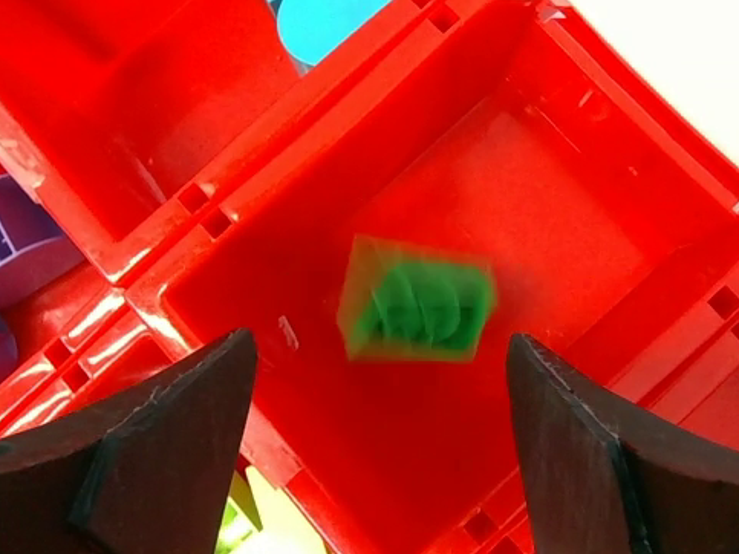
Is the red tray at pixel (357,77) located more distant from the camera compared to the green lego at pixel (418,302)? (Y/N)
N.
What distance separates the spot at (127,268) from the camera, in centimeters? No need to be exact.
~17 centimeters.
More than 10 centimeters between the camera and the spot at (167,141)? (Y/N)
Y.
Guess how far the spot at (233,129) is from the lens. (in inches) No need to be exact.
~10 inches.
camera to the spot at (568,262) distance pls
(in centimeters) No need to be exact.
~23 centimeters.
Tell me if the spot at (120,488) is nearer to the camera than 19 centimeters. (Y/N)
Y.
